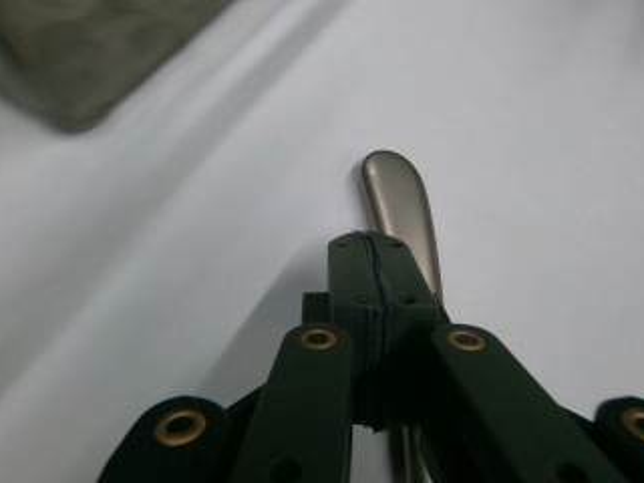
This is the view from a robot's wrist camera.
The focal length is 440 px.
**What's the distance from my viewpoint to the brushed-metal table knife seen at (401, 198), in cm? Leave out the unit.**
10.5

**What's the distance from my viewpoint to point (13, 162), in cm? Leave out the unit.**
11.8

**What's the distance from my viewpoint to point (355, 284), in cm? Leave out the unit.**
8.1

